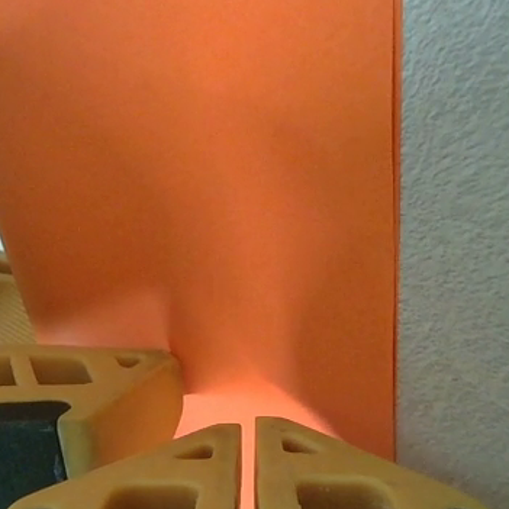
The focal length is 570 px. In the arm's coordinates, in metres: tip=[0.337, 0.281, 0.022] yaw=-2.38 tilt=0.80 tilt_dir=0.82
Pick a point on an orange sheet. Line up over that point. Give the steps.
Orange sheet: pixel (170, 68)
Where the gripper would land: (292, 413)
Gap right in the picture ≈ -0.022 m
Gap up in the picture ≈ 0.057 m
Picture right, in the arm's axes = (cos(yaw), sin(yaw)) = (cos(-2.38), sin(-2.38)) = (-0.724, -0.690)
Picture up, in the arm's axes = (-sin(yaw), cos(yaw)) = (0.690, -0.724)
Move = gap right · picture right + gap up · picture up = -0.022 · (-0.724, -0.690) + 0.057 · (0.690, -0.724) = (0.055, -0.026) m
Target = tip + move = (0.337, 0.281) + (0.055, -0.026) = (0.392, 0.255) m
Length of the move = √(0.055² + (-0.026)²) = 0.061 m
Lined up before moving (within 0.02 m)? 0.061 ≥ 0.02, so no
